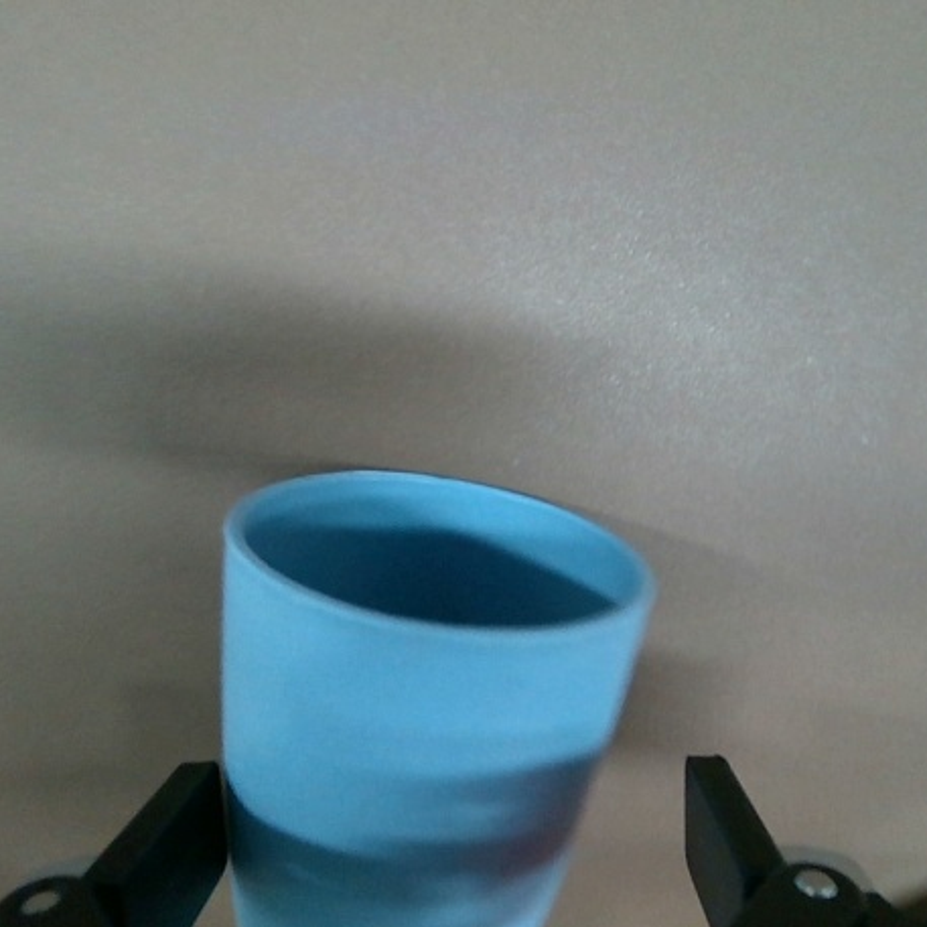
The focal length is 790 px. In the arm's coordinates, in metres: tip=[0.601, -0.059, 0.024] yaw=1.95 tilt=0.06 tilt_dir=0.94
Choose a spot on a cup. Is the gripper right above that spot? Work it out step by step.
Cup: at (433, 633)
Going straight down, the gripper lands at: (456, 775)
Offset right in the picture ≈ -0.001 m
Offset up in the picture ≈ 0.047 m
Picture right, in the arm's axes = (cos(yaw), sin(yaw)) = (cos(1.95), sin(1.95)) = (-0.370, 0.929)
Picture up, in the arm's axes = (-sin(yaw), cos(yaw)) = (-0.929, -0.370)
Move = offset right × picture right + offset up × picture up = -0.001 × (-0.370, 0.929) + 0.047 × (-0.929, -0.370) = (-0.043, -0.018) m
Target = tip + move = (0.601, -0.059) + (-0.043, -0.018) = (0.558, -0.077) m
Length of the move = √((-0.043)² + (-0.018)²) = 0.047 m
Lined up (within 0.02 m)? 0.047 ≥ 0.02, so no
